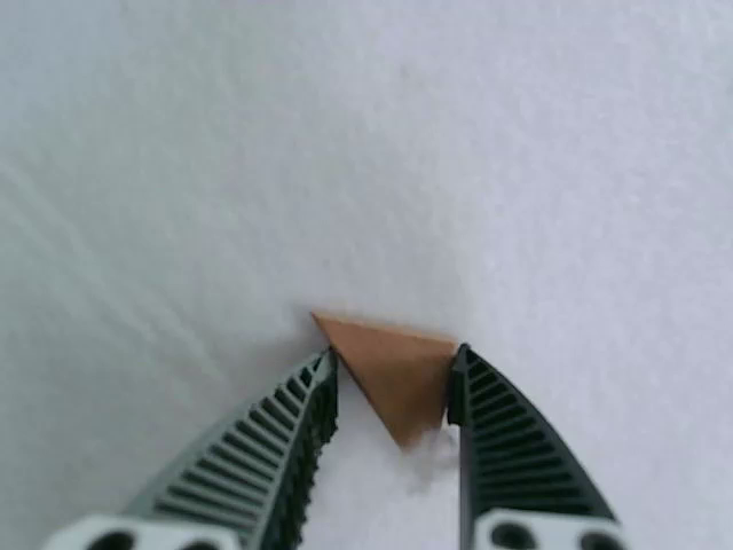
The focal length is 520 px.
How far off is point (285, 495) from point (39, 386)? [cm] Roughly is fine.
8
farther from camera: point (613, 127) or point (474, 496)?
point (613, 127)
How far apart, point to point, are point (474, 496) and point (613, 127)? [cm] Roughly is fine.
9
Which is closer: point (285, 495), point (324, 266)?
point (285, 495)
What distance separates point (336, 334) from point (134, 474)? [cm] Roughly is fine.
7
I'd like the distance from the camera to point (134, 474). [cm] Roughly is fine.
14
